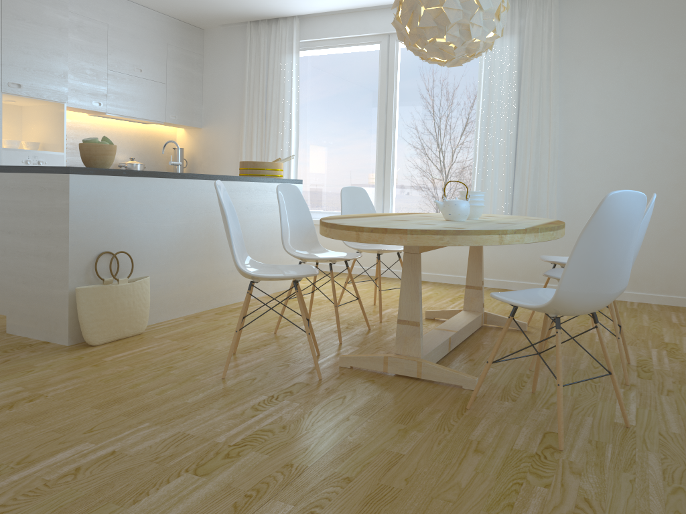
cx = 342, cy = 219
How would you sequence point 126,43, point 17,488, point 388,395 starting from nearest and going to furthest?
point 17,488 → point 388,395 → point 126,43

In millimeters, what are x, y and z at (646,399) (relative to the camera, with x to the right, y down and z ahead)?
(1316, 784, 2575)

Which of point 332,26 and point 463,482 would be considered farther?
point 332,26

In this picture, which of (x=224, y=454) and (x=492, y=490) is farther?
(x=224, y=454)

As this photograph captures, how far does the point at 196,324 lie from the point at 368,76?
3.45 metres

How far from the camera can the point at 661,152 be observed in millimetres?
4893

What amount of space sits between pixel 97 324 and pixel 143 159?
3.92 m

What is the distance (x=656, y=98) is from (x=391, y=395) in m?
3.79

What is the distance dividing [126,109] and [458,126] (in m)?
3.32

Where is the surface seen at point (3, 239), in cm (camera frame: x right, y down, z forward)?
(-192, 11, 335)

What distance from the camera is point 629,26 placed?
16.3 feet

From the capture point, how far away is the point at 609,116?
5058 mm

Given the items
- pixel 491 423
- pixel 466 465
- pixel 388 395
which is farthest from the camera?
pixel 388 395

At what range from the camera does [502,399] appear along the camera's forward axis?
2528mm

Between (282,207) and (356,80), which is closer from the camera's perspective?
(282,207)

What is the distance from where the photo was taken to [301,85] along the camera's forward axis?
650 cm

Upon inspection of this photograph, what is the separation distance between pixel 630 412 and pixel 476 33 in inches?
76.9

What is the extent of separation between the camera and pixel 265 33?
21.4 feet

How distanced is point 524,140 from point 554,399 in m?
3.22

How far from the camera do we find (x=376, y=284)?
4064 mm

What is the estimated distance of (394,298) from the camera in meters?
4.81

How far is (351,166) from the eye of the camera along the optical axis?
6.26 meters

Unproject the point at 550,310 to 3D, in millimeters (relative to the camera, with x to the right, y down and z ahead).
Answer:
(736, 322, 2104)
